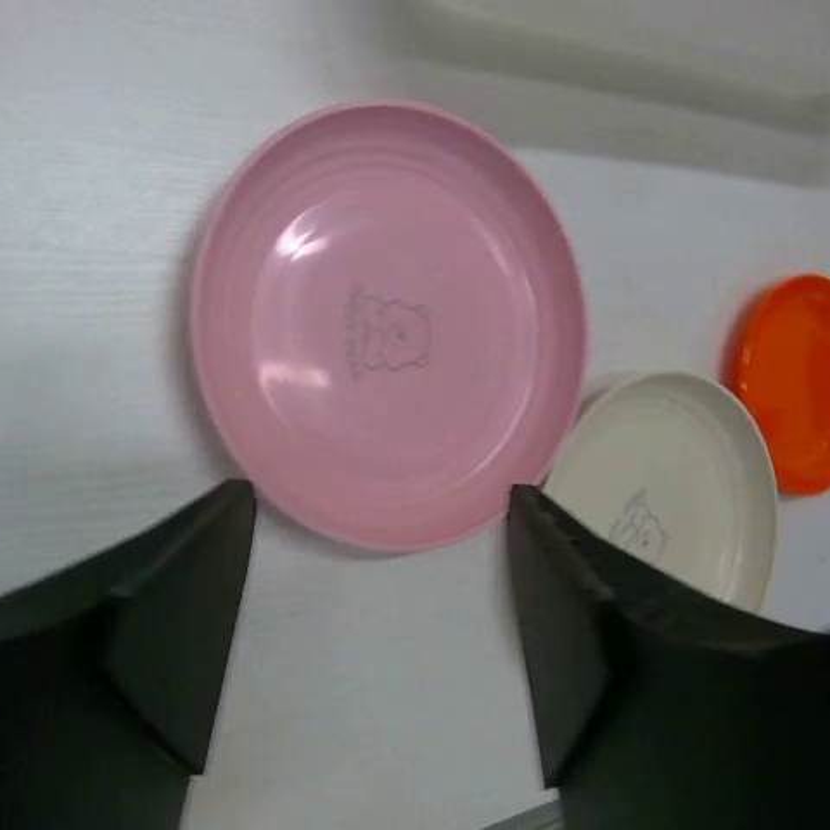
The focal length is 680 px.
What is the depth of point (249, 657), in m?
0.30
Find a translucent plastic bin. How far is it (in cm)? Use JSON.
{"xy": [785, 47], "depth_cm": 35.2}
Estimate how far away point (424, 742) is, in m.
0.34
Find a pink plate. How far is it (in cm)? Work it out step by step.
Position in the image: (389, 332)
Opposite edges: (337, 107), (438, 544)
Size in the image = sqrt((438 - 337)**2 + (544 - 107)**2) = 449 px
Actual size ~ 19.9 cm
Depth = focal length * actual size / size in the image = 680 * 19.9 / 449 = 30.1 cm
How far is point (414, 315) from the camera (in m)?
0.33
